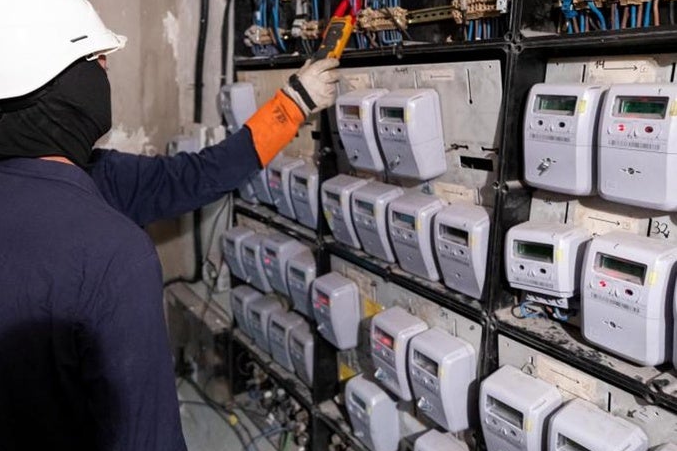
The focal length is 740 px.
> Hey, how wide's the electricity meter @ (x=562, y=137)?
11.6 cm
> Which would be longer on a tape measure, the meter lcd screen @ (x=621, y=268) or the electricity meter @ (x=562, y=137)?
The electricity meter
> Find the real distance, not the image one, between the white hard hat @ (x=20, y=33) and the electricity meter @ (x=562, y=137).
86.5 cm
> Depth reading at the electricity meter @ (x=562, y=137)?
119.8 cm
